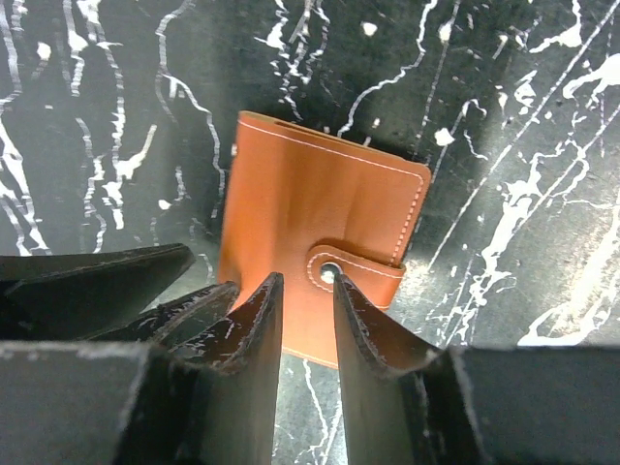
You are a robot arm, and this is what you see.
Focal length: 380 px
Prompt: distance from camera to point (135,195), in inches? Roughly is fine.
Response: Along the camera's viewing axis, point (135,195) is 8 inches out.

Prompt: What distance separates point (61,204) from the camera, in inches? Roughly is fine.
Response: Along the camera's viewing axis, point (61,204) is 8 inches out.

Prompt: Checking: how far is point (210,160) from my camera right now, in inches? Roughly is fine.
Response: Looking through the camera, point (210,160) is about 7 inches away.

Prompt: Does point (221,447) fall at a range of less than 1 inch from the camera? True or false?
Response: False.

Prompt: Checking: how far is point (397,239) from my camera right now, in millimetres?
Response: The distance between the lens and point (397,239) is 153 millimetres.

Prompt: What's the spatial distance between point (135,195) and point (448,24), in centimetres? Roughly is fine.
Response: The Euclidean distance from point (135,195) to point (448,24) measures 16 centimetres.

